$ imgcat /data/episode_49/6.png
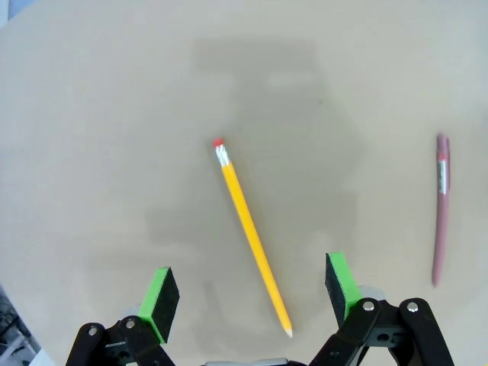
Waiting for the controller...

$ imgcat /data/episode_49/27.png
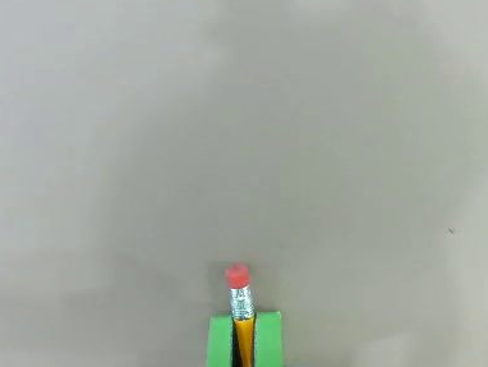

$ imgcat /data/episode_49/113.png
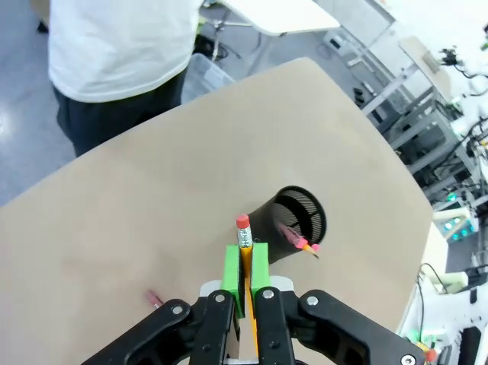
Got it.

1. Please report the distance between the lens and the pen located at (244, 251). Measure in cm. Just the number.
14.3
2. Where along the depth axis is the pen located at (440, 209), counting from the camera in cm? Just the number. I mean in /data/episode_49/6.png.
19.0
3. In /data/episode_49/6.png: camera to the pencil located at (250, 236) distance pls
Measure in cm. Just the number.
19.8
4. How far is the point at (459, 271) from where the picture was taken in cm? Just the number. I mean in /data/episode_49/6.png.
20.9
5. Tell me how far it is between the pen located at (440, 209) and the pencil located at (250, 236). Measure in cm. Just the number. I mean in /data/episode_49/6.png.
15.9
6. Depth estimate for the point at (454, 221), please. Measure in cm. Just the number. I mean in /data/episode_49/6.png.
19.5
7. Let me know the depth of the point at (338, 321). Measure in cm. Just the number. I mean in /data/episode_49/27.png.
15.6
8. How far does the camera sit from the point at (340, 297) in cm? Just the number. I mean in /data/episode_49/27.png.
15.3
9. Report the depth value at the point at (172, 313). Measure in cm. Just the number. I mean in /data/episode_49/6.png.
12.8
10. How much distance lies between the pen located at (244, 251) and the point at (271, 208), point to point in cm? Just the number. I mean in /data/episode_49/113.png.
18.1
